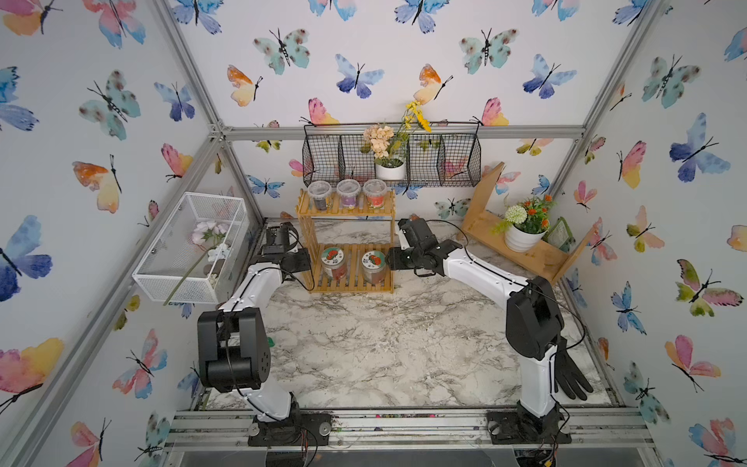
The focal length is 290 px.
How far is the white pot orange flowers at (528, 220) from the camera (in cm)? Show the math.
True span ~ 14.0 cm
Edge pixels: (513, 205), (544, 236)
Span in the image = sqrt((544 - 513)**2 + (236 - 205)**2) = 44 px
Depth = focal length * true span / span in the image = 290 * 14.0 / 44 = 92.3 cm
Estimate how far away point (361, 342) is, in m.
0.905
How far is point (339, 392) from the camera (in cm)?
81.6
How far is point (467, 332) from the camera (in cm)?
92.4
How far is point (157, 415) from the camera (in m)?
0.720
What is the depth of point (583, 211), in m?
0.992
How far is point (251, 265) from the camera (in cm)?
64.5
